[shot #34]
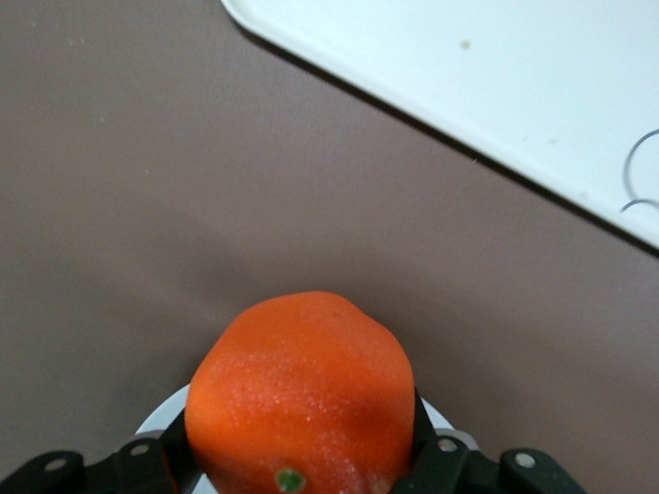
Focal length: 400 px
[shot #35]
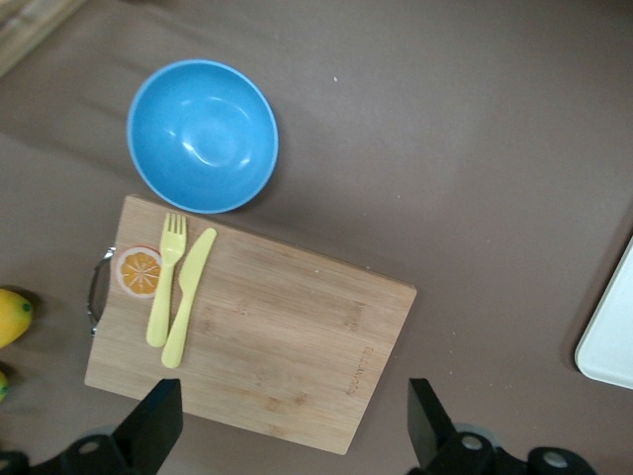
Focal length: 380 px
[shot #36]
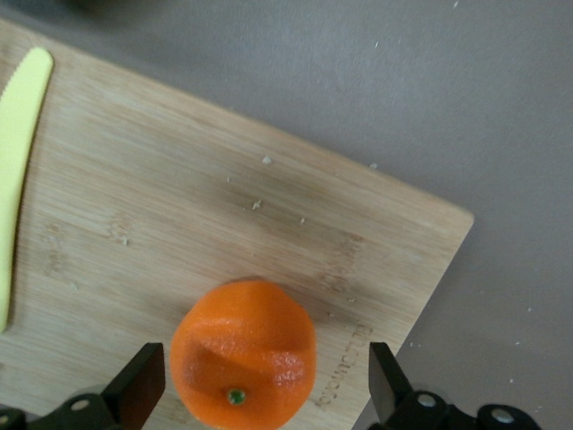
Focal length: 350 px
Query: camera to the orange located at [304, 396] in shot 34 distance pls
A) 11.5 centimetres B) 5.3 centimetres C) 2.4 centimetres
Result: A
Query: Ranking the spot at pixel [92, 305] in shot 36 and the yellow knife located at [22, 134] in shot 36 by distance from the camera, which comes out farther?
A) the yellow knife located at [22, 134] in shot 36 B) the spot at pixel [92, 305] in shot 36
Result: B
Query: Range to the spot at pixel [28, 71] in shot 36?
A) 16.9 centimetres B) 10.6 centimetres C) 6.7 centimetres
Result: A
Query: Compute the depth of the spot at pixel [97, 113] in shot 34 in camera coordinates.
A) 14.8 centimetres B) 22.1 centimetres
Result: B
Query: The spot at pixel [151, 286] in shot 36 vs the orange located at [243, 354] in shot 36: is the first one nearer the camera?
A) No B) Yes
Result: A
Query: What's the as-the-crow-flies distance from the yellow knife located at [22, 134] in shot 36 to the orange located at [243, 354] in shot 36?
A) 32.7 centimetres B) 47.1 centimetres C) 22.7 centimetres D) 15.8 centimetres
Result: D
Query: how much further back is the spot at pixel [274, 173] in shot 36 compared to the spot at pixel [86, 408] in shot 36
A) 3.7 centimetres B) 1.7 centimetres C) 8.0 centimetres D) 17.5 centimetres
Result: C
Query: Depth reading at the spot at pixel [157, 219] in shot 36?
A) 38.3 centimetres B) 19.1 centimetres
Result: B
